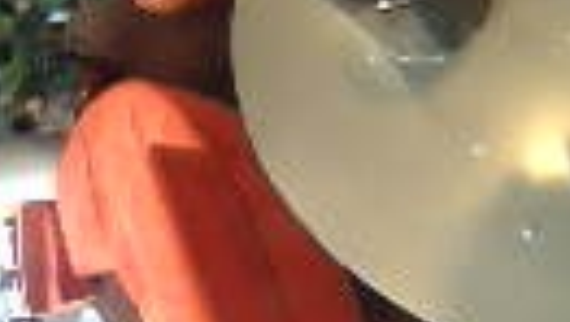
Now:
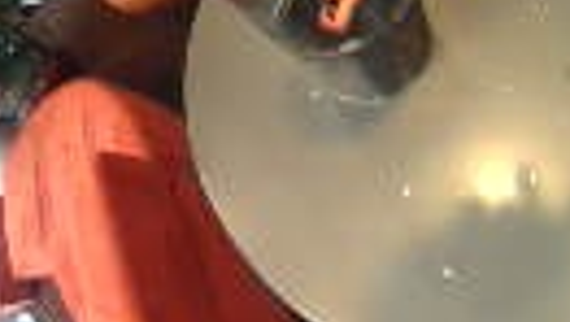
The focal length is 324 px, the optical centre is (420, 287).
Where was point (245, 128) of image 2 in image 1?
[302, 101]
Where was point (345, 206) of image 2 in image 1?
[412, 171]
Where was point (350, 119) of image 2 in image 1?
[412, 80]
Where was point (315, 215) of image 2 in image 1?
[381, 182]
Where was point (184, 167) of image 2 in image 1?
[241, 153]
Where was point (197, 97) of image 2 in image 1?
[249, 77]
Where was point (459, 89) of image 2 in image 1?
[522, 42]
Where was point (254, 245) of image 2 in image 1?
[319, 218]
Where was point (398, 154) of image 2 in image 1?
[464, 113]
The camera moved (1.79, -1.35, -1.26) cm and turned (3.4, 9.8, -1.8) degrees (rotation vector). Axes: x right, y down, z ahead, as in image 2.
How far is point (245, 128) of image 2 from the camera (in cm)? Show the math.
In image 1: (302, 101)
Lens distortion: too large to triangulate
Depth by eye ≈ 31.0 cm
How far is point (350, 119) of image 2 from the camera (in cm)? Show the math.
In image 1: (412, 80)
Lens distortion: too large to triangulate
Depth by eye ≈ 29.1 cm
